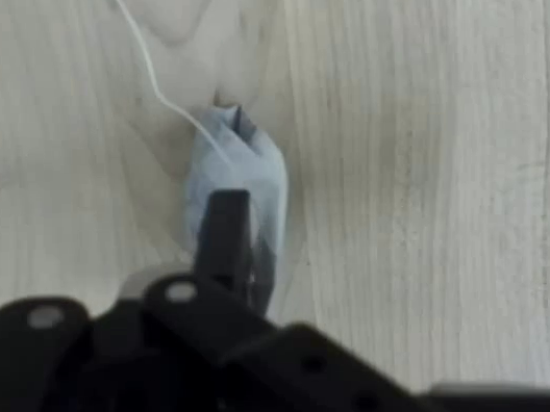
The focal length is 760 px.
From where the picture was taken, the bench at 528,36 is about 7 in away.
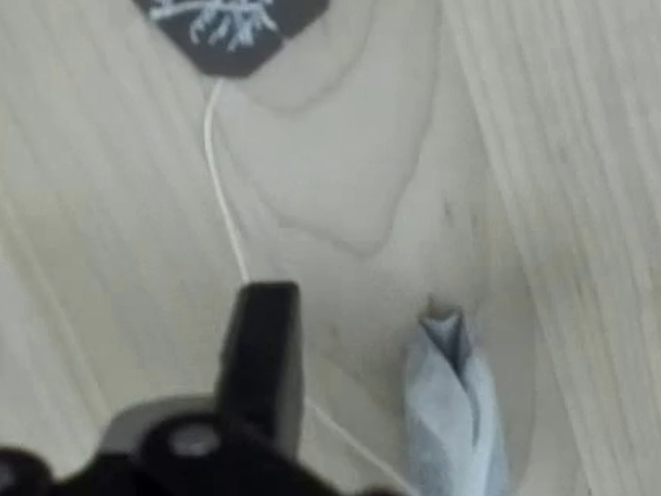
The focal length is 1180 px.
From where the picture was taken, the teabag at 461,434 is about 9 in away.
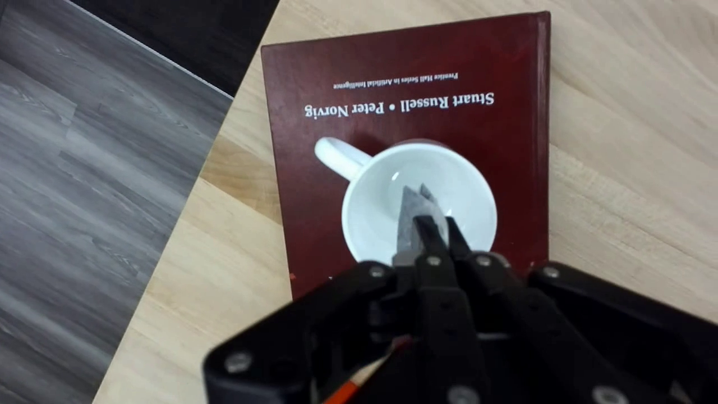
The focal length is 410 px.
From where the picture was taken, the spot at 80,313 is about 57 in away.
